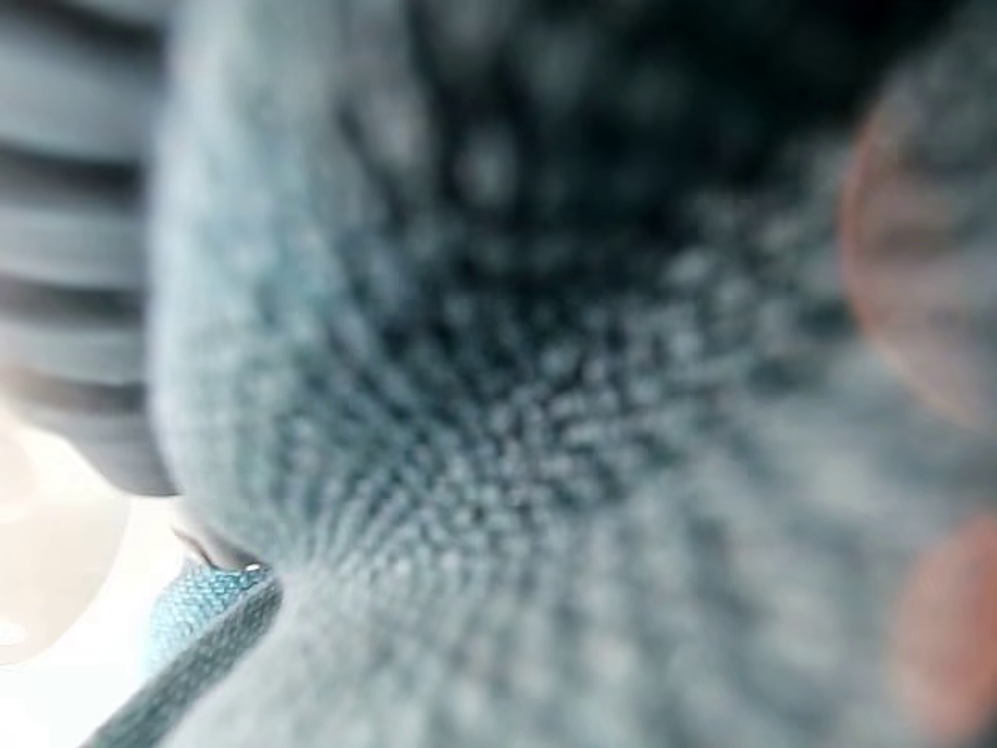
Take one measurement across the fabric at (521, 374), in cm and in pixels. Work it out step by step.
Real size ≈ 9.5 cm
Edge pixels: (153, 374), (894, 374)
Apparent size = 894 - 153 = 741 px
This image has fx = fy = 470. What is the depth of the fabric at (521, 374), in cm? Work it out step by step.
Depth = focal length × real size / apparent size = 470 × 9.5 / 741 = 6.0 cm
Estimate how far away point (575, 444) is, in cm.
6.2
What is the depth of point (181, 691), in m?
0.07
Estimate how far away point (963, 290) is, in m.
0.05
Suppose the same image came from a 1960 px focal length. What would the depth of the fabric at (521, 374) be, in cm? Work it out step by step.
Depth = focal length × real size / apparent size = 1960 × 9.5 / 741 = 25.1 cm
